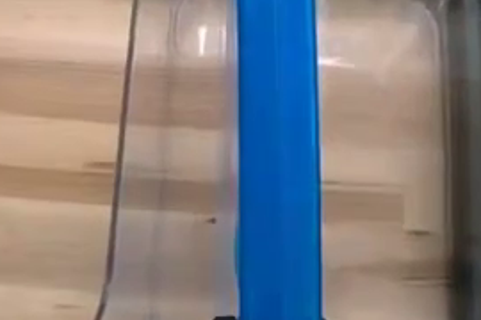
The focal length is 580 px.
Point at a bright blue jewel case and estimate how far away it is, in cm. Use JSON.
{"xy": [273, 168], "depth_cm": 9.3}
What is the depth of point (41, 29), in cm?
31.1
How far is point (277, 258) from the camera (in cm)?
8.9
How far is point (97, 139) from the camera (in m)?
0.299
